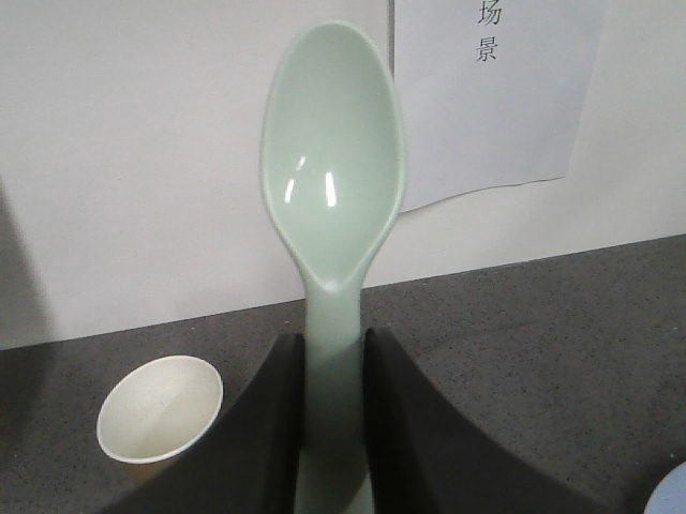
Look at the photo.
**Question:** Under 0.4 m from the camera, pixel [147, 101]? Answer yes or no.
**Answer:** No.

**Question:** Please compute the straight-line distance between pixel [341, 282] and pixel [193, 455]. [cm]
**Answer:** 5.2 cm.

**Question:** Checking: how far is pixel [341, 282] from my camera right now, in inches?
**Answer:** 4.5 in.

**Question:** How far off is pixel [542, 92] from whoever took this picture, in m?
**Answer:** 0.527 m.

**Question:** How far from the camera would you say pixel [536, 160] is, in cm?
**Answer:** 57.5 cm.

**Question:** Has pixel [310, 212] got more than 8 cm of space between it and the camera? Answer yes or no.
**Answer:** Yes.

